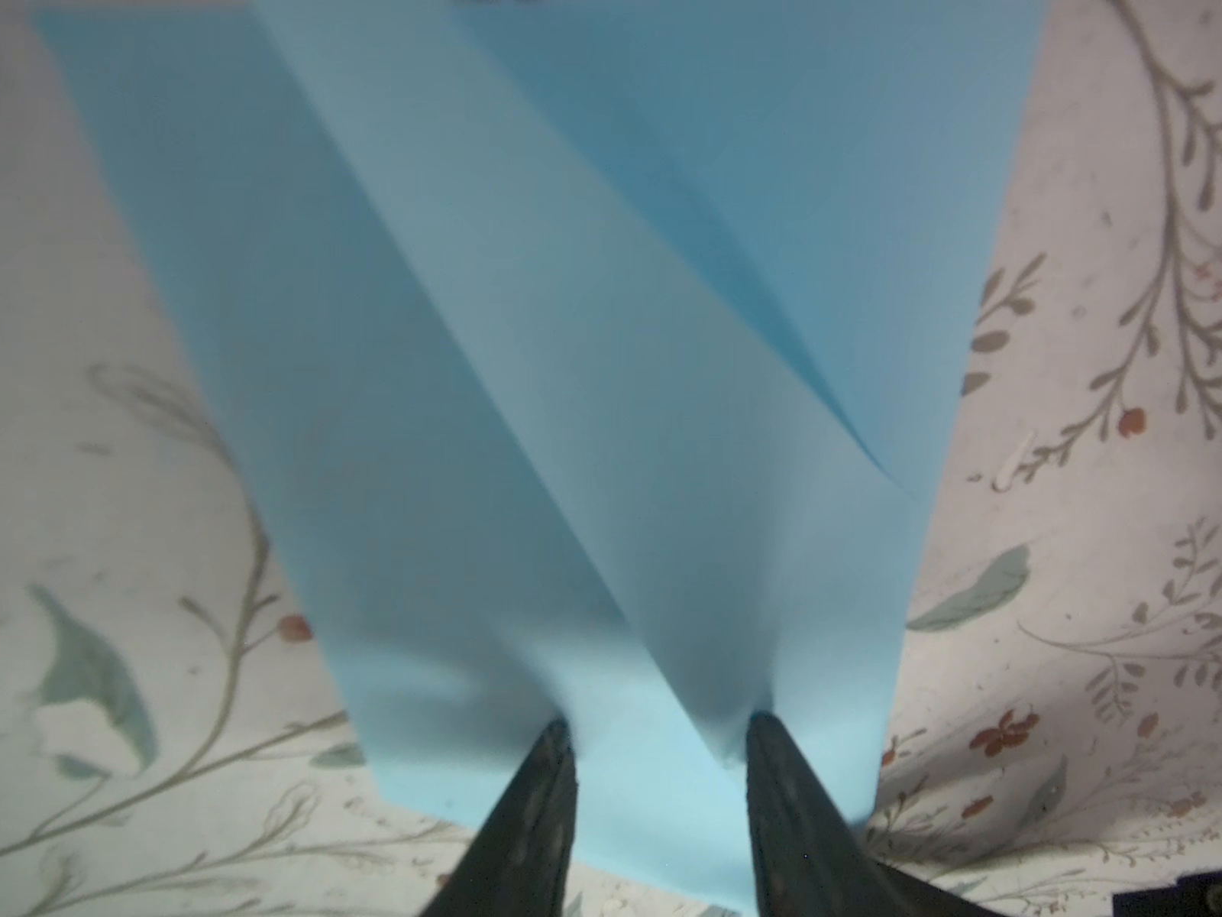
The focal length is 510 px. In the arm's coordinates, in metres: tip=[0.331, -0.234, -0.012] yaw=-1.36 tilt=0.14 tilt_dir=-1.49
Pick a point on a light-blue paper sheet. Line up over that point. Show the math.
Light-blue paper sheet: at (568, 262)
Where the gripper would land: (658, 728)
Error right in the picture: about -0.011 m
Error up in the picture: about 0.080 m
Picture right, in the arm's axes = (cos(yaw), sin(yaw)) = (cos(-1.36), sin(-1.36)) = (0.209, -0.978)
Picture up, in the arm's axes = (-sin(yaw), cos(yaw)) = (0.978, 0.209)
Move = error right * picture right + error up * picture up = -0.011 * (0.209, -0.978) + 0.080 * (0.978, 0.209) = (0.076, 0.027) m
New position = tip + move = (0.331, -0.234) + (0.076, 0.027) = (0.407, -0.207) m
Length of the move = sqrt(0.076^2 + 0.027^2) = 0.081 m
Already lined up (within 0.02 m)? 0.081 >= 0.02, so no
